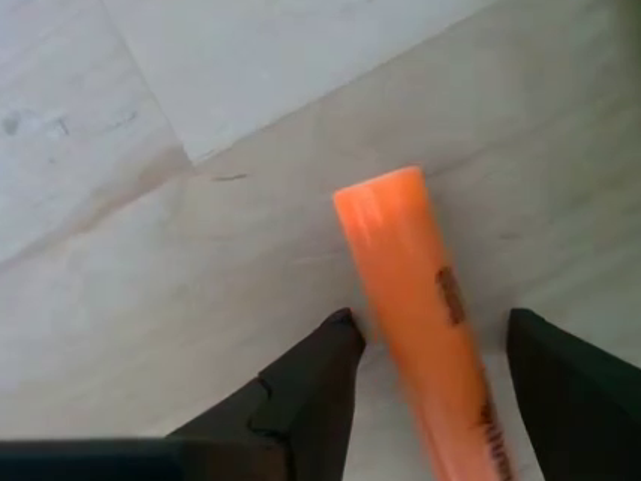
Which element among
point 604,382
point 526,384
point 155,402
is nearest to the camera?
point 604,382

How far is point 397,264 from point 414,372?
22mm

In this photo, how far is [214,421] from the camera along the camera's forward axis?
0.208ft

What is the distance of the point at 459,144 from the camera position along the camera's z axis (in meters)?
0.097

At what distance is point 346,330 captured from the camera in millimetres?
97

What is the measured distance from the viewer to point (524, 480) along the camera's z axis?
0.365 ft

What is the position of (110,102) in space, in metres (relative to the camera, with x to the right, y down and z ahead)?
(-0.041, -0.027, 0.102)

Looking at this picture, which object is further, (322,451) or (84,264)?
(84,264)

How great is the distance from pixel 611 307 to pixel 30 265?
0.126m

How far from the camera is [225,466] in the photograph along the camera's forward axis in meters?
0.042

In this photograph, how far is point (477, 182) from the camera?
0.098 meters

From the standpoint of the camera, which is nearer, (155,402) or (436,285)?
(436,285)

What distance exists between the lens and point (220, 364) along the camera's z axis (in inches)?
4.43

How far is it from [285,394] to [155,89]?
66 millimetres

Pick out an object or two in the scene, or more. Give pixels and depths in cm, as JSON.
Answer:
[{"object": "orange plastic marker", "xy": [426, 316], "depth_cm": 9.1}]

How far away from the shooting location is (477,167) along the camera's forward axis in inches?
3.84

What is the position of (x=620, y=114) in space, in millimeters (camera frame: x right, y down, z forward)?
(60, -25, 91)

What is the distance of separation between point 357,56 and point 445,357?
0.202ft
